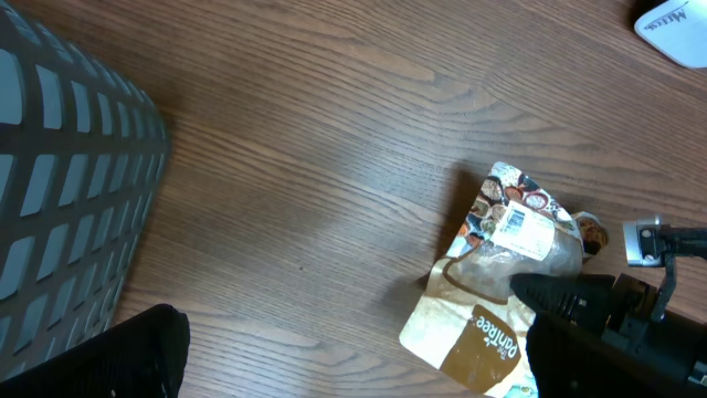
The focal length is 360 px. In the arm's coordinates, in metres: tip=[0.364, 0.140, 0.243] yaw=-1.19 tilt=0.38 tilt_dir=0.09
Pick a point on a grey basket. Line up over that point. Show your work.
Grey basket: at (84, 143)
Going straight down, the gripper lands at: (325, 210)
Offset right in the image ≈ -0.115 m
Offset up in the image ≈ 0.051 m
Image right, in the arm's axes = (cos(yaw), sin(yaw)) = (cos(-1.19), sin(-1.19)) = (0.372, -0.928)
Image up, in the arm's axes = (-sin(yaw), cos(yaw)) = (0.928, 0.372)
Move = offset right × image right + offset up × image up = -0.115 × (0.372, -0.928) + 0.051 × (0.928, 0.372) = (0.005, 0.126) m
Goal = tip + move = (0.364, 0.140) + (0.005, 0.126) = (0.369, 0.266) m
Length of the move = √(0.005² + 0.126²) = 0.126 m
Already lined up (within 0.02 m)? 0.126 ≥ 0.02, so no
